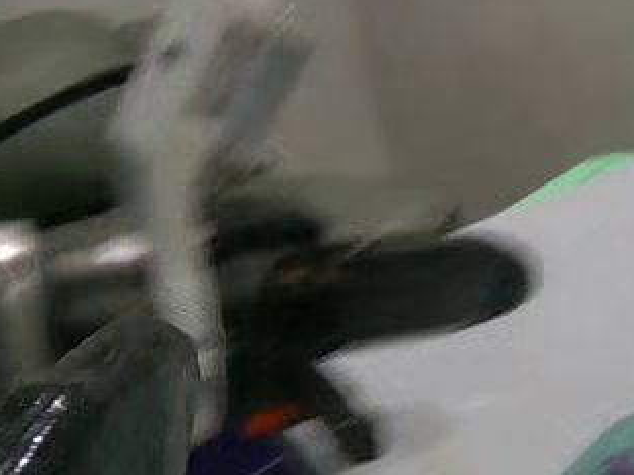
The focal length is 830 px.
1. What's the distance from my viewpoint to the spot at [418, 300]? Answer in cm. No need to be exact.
It's about 24 centimeters away.
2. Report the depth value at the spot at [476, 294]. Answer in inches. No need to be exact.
Around 10 inches.
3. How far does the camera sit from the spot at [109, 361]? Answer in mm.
I'd say 84 millimeters.
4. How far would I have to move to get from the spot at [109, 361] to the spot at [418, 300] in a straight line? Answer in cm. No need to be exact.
It comes to 17 centimeters.
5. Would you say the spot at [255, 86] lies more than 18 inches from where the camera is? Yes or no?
no
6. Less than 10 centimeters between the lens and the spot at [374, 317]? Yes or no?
no
